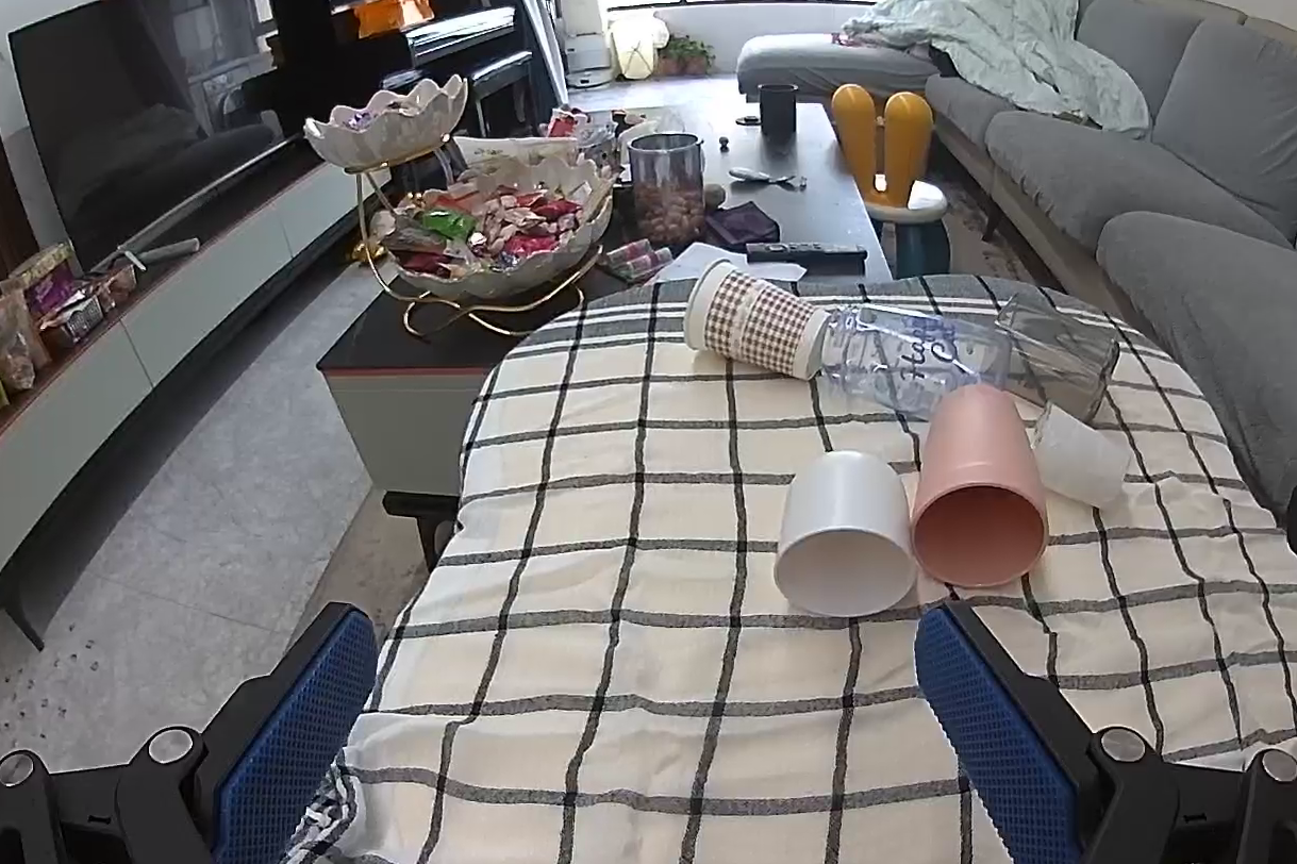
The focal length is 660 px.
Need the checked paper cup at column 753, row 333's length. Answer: around 3.9 in
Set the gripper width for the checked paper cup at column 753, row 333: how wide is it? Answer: around 2.4 in
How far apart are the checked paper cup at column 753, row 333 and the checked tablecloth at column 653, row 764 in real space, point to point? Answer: around 11.4 in
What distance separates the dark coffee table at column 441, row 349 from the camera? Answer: around 28.3 in
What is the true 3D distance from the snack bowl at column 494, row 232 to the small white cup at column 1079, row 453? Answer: around 25.2 in
